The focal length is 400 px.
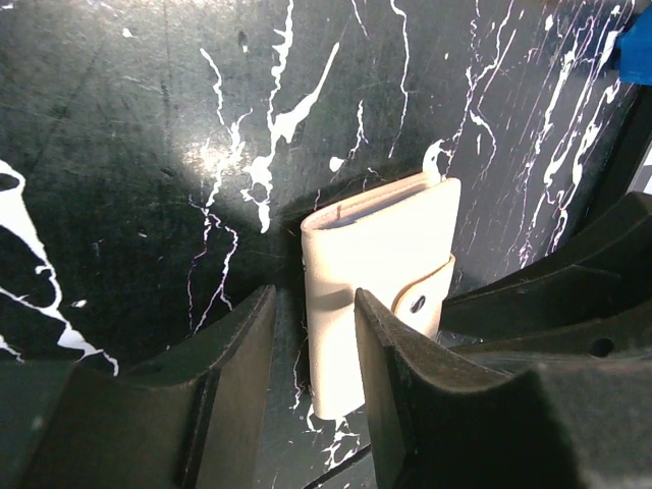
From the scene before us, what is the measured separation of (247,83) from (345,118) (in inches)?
1.57

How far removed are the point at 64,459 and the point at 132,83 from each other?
8.7 centimetres

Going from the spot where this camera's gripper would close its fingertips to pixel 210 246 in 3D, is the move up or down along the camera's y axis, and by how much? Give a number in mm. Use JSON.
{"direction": "up", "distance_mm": 19}

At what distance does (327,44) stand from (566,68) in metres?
0.17

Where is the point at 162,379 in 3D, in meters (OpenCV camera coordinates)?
(-0.026, 0.022, 0.065)

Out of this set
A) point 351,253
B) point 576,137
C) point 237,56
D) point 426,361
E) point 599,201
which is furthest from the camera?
point 599,201

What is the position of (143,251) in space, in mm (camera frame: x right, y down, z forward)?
(-50, 1, 114)

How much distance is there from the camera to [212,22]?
100 mm

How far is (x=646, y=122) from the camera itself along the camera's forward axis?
29.4 cm

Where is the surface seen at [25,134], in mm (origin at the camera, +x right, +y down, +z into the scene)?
(-64, -25, 86)

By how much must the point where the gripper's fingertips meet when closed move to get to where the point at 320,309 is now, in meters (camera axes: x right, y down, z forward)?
(0.003, 0.005, 0.003)

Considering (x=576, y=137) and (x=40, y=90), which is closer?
(x=40, y=90)

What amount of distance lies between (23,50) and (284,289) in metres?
0.10

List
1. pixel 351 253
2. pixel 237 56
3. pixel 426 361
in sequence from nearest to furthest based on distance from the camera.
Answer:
pixel 426 361, pixel 237 56, pixel 351 253

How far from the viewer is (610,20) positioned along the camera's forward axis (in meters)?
0.22

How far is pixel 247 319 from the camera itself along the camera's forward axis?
0.11 metres

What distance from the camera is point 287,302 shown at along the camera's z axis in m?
0.16

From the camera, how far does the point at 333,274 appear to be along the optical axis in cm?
14.4

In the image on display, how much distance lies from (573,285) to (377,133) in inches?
5.04

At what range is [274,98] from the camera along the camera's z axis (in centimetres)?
11.9

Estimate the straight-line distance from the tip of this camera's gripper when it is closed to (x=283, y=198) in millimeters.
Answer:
39

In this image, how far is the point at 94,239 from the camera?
0.342 ft

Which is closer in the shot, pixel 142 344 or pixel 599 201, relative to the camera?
pixel 142 344

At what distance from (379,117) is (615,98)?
0.23m

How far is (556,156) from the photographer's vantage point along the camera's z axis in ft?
0.84

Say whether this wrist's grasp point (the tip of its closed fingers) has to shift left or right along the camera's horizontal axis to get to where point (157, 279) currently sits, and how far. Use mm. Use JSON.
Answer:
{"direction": "left", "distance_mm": 47}

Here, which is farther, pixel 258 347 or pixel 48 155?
pixel 258 347
